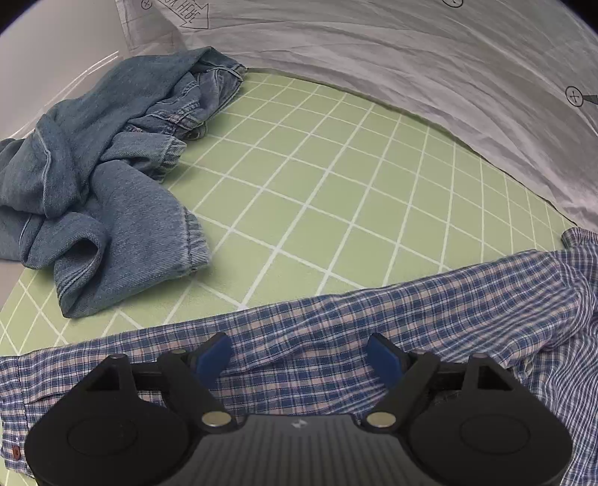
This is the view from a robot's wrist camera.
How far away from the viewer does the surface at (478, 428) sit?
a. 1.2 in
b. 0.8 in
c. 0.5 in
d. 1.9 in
d.
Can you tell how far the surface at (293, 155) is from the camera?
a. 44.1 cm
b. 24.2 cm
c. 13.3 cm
b.
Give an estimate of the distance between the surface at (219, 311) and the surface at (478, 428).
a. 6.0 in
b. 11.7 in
a.
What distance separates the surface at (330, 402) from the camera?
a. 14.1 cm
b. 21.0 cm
a.
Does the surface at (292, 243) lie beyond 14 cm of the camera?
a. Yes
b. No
a.
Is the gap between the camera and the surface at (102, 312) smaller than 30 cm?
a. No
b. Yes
b.
